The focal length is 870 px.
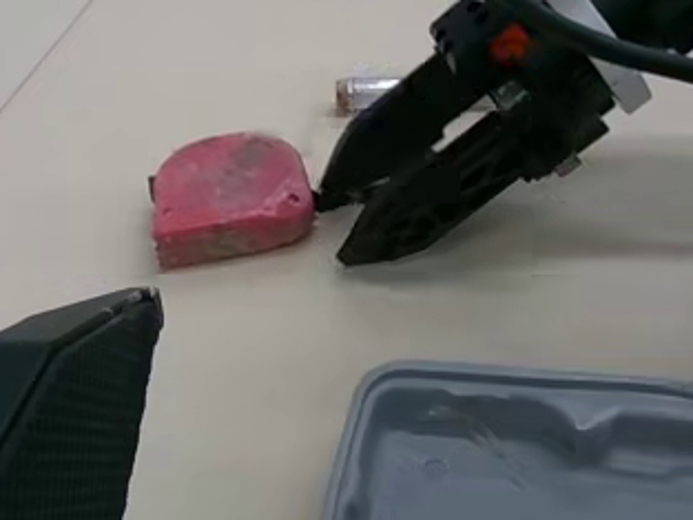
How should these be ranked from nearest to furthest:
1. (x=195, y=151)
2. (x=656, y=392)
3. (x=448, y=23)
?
(x=656, y=392), (x=448, y=23), (x=195, y=151)

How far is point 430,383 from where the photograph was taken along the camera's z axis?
0.25 metres

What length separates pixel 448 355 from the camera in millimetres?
284

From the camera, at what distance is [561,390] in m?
0.24

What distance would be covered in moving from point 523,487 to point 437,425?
30mm

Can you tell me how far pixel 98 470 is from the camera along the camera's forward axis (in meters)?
0.08

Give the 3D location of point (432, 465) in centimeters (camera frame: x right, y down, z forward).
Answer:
(2.3, 5.7, 24.1)

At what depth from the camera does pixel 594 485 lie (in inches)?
9.15

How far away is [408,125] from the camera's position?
30.7cm

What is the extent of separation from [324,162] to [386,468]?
16.5cm

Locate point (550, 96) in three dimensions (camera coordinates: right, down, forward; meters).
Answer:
(0.065, -0.053, 0.279)

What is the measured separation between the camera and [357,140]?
31.9 cm

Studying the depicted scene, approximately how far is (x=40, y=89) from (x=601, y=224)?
0.943 ft

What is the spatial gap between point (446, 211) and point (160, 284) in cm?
10.7

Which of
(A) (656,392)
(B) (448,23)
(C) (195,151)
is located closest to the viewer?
(A) (656,392)

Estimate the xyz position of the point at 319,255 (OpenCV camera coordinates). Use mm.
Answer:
(-11, -1, 326)

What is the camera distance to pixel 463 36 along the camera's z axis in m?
0.28

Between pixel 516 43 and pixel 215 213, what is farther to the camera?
pixel 215 213

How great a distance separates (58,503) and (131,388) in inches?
0.86

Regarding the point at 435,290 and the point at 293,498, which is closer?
the point at 293,498

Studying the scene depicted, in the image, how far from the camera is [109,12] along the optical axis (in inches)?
20.11

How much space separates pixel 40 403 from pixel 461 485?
7.12 inches
